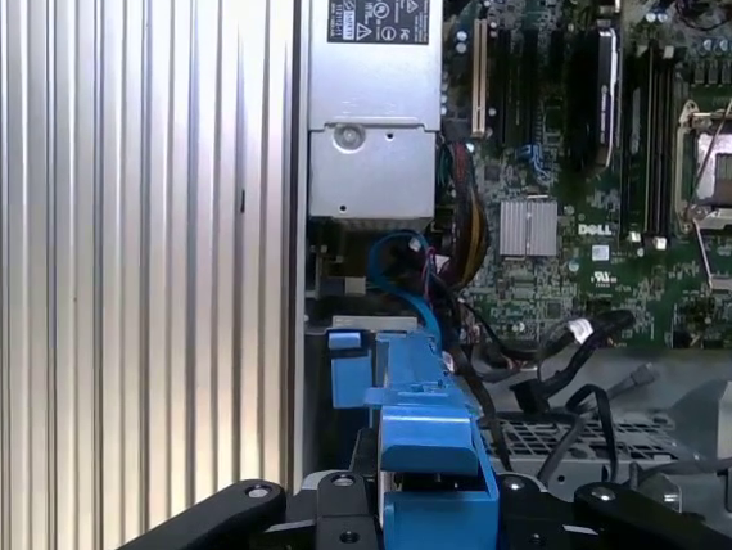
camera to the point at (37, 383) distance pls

42.9 centimetres.

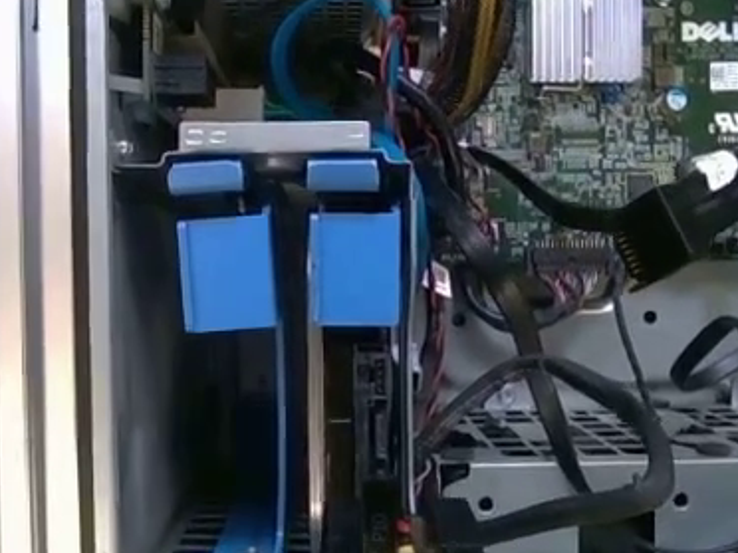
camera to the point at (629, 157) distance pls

32.1 centimetres.

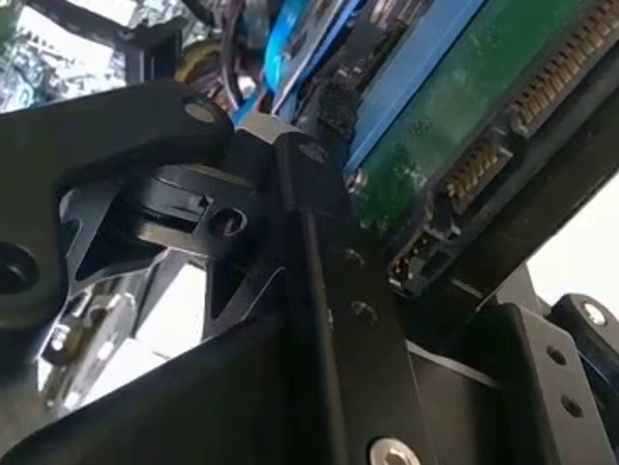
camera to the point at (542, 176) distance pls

9.3 centimetres.

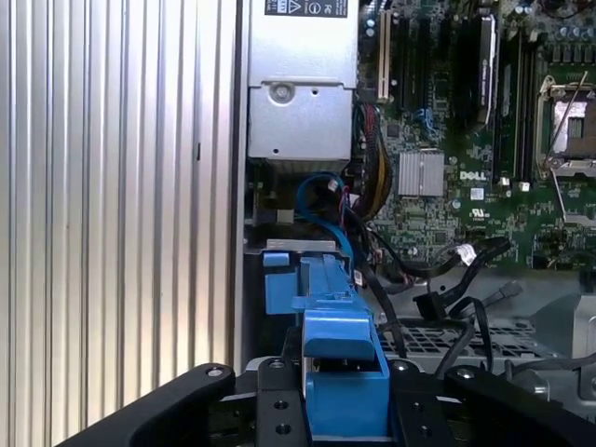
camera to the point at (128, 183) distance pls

39.3 centimetres.

